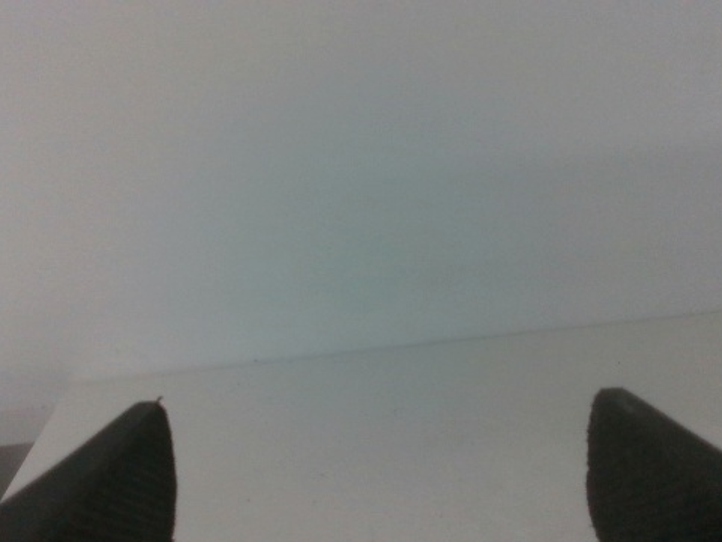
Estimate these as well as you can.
Give the depth of the point at [6, 420] relative to the camera.
=> 646 mm
Say whether the point at [397, 450] is located less than 740 mm from the camera that shot this.
=> yes
i need the depth for the point at [152, 356]
=> 639 mm
